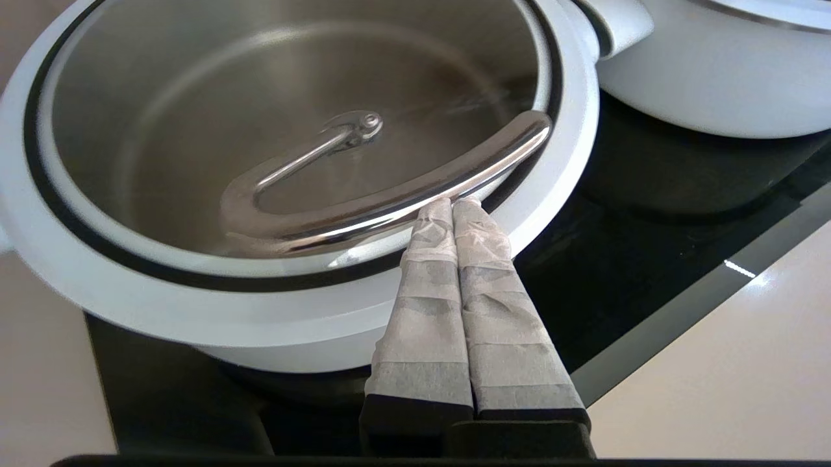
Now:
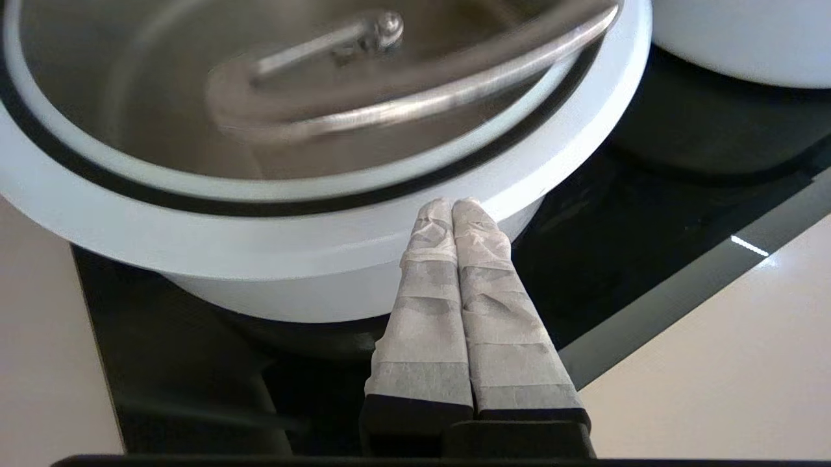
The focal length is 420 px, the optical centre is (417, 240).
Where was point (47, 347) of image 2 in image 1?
[60, 400]
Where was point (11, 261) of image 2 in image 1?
[29, 319]
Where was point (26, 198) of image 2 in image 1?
[59, 277]
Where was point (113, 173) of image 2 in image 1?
[133, 254]
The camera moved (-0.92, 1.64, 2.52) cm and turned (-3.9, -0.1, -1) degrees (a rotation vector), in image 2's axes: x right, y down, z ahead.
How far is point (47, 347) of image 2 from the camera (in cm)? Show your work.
Same point in image 1: (60, 400)
Lens distortion: small
With the camera's turn undone = (60, 400) rotated by (3.9, 0.1, 1) degrees = (67, 362)
Shift in x = 67 - 47 = 20 px
Pixels from centre = 67 - 417 = -350 px
Depth = (focal length * move right - pixels from centre * move ahead) / shift = (420 * (-0.92) - (-350) * 2.52) / 20 = (-386.4 - (-882)) / 20 = 495.6 / 20 = 24.8 cm
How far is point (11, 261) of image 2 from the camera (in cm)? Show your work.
Same point in image 1: (29, 319)
Lens distortion: too large to triangulate
Depth ≈ 26.3 cm
